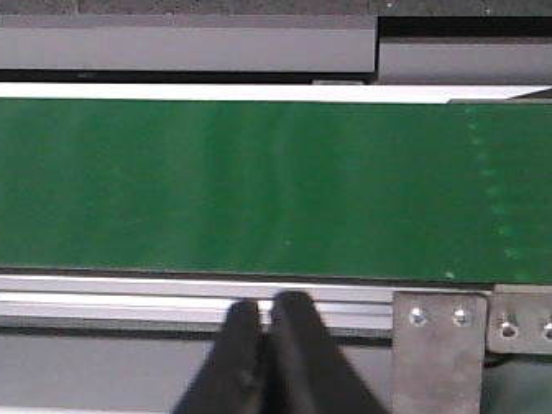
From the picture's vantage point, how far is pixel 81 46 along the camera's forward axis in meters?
0.61

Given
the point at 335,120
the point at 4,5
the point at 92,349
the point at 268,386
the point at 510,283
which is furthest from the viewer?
the point at 4,5

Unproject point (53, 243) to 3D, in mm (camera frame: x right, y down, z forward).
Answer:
(-89, 15, 326)

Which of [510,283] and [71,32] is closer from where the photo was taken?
[510,283]

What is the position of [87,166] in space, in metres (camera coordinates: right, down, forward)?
(-0.088, -0.019, 0.377)

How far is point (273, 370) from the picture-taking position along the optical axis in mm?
93

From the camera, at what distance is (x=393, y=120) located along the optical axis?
407 mm

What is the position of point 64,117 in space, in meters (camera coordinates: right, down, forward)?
(-0.110, -0.047, 0.419)

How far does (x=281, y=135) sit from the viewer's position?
397 millimetres

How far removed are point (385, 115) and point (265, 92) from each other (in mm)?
208

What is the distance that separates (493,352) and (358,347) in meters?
0.05

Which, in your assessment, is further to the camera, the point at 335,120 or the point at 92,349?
the point at 335,120

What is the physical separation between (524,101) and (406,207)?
0.12 m

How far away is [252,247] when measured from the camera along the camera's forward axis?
322mm

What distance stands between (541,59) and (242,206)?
1.131 feet

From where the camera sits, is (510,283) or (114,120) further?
(114,120)

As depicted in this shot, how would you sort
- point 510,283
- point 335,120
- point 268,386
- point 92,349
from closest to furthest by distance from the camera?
1. point 268,386
2. point 510,283
3. point 92,349
4. point 335,120

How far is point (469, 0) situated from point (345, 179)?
25.8 centimetres

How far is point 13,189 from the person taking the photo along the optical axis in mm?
361

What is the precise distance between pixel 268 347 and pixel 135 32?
53.8 centimetres

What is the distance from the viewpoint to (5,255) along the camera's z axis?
320mm

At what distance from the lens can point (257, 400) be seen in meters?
0.09

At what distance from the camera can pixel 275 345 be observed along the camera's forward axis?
0.322ft
